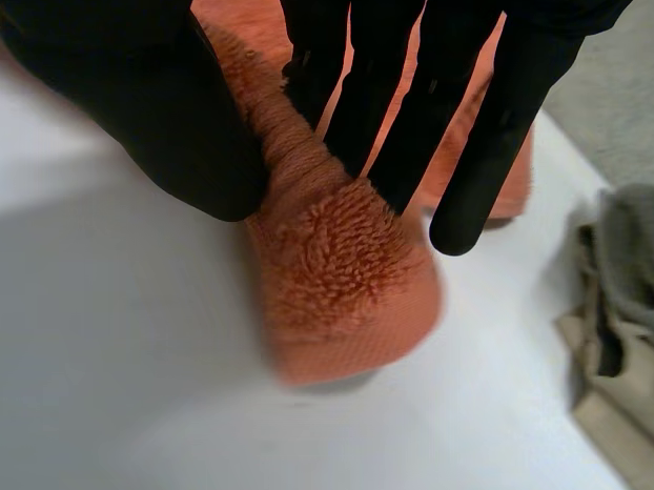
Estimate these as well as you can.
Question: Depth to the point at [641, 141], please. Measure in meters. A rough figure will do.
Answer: Close to 0.50 meters.

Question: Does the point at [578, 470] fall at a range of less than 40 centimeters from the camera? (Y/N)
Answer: Y

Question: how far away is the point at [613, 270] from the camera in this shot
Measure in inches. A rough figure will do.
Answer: The camera is 9 inches from the point at [613, 270].

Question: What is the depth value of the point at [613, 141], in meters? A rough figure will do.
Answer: Maybe 0.52 meters.

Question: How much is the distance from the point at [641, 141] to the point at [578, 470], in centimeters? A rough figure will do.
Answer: roughly 49 centimeters

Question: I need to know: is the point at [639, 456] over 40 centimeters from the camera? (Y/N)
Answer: N

